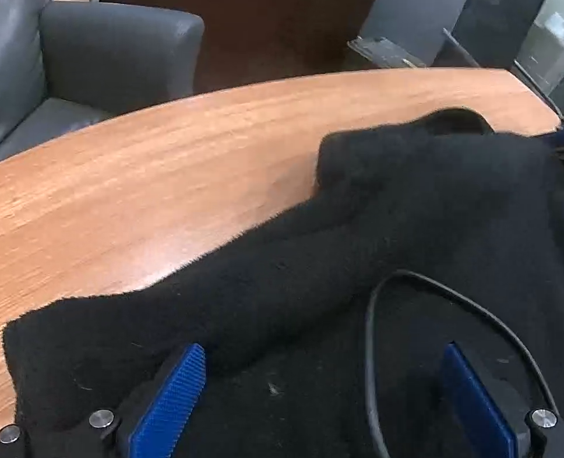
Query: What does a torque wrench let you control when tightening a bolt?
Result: How much turning force is applied
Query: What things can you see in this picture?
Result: Black cloth, wooden table, grey armchair, dark cable, blue gripper fingers
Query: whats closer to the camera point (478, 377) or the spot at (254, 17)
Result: point (478, 377)
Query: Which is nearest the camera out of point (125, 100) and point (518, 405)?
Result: point (518, 405)
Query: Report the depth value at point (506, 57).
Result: roughly 113.4 cm
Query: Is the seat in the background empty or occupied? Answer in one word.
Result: Empty
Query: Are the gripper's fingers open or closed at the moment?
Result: Open, spread wide apart
